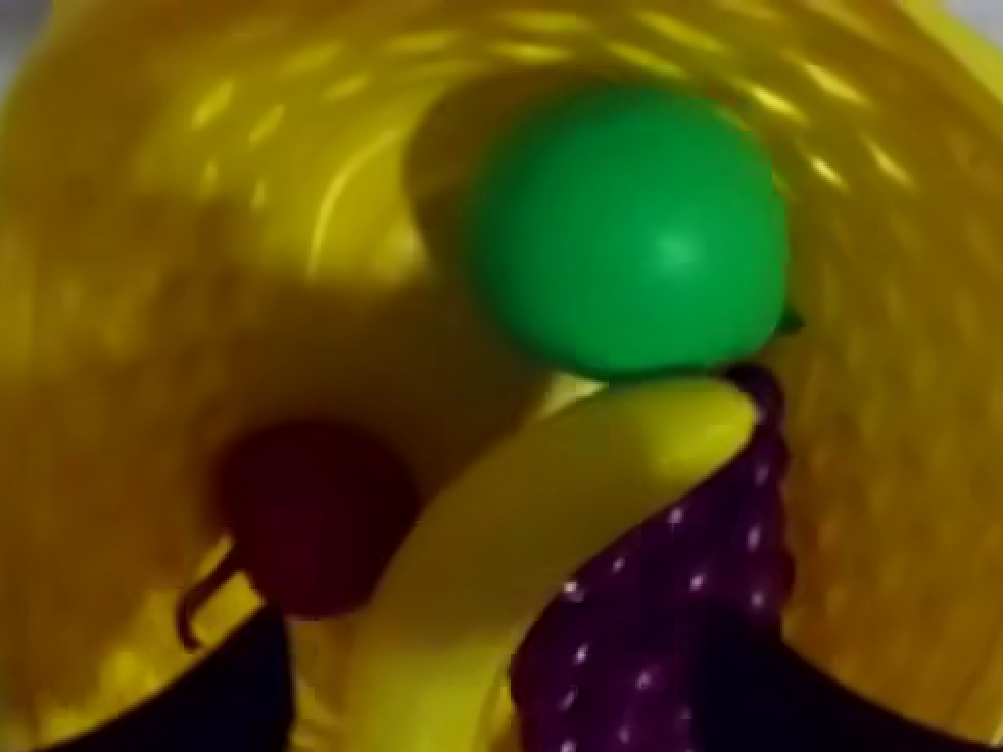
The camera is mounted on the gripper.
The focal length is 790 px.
Prompt: Need depth of the yellow woven basket from the camera. A rough figure will do.
Response: about 7 inches

Prompt: Can you tell whether the green fruit is broader than 1 inch? Yes or no?
Response: yes

Prompt: What depth would a depth sensor at the camera report for the green fruit? A rough figure will do.
Response: about 6 inches

